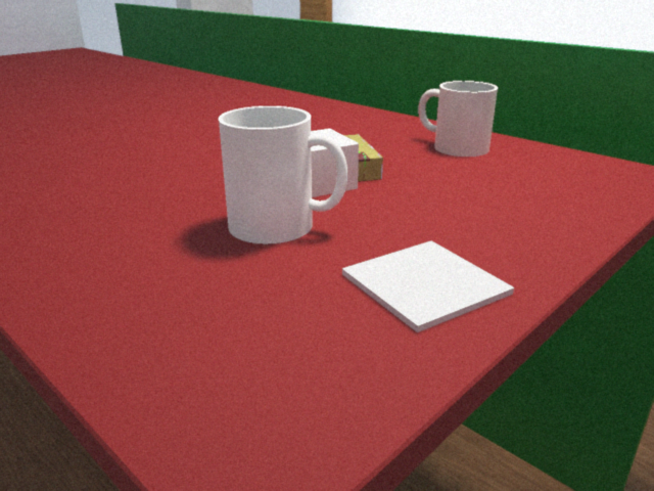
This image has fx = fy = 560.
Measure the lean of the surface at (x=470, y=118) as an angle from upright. 0°.
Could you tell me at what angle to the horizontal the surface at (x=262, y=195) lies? 90°.
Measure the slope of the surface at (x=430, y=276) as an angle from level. 0°.
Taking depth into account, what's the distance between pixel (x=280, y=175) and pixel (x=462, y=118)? 0.345 m.
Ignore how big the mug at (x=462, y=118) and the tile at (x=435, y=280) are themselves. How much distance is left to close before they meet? 0.285 m.
